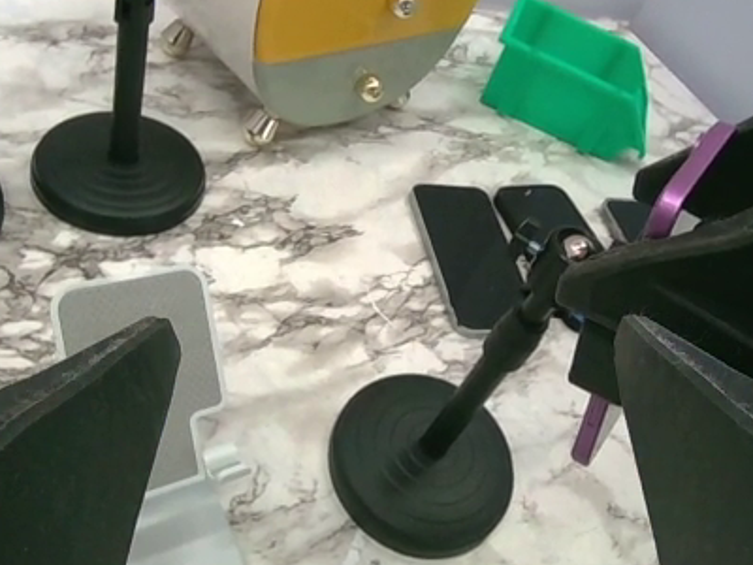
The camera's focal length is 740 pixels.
**To push the stand near <115, 174> off the farther of the photo's left and right edges, which side of it do I poke, left or right?**
Left.

**Suppose the phone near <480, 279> is slid to the right in the camera's view while the gripper stays still. Relative to the gripper, is the phone moving away from it or toward it?**
Away from it.

